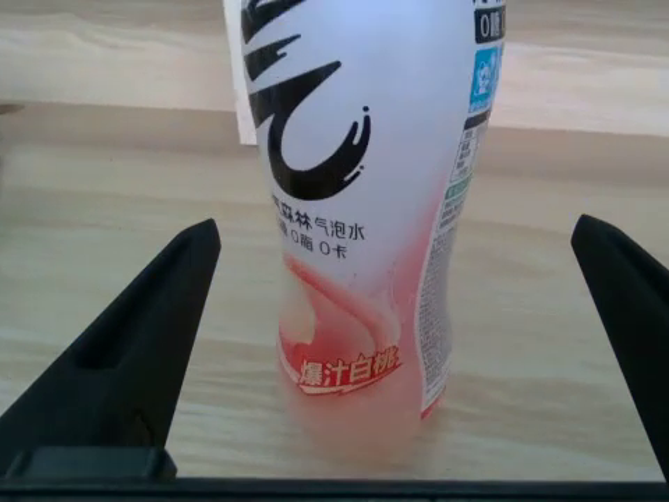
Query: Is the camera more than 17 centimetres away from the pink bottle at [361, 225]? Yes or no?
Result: no
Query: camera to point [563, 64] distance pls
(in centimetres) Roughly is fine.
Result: That's 45 centimetres.
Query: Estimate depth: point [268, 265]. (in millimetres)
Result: Estimated at 296 millimetres.
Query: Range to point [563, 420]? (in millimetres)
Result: Estimated at 193 millimetres.
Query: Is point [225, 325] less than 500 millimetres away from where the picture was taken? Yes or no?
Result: yes
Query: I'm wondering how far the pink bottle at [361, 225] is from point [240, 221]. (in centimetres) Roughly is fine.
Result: Close to 24 centimetres.
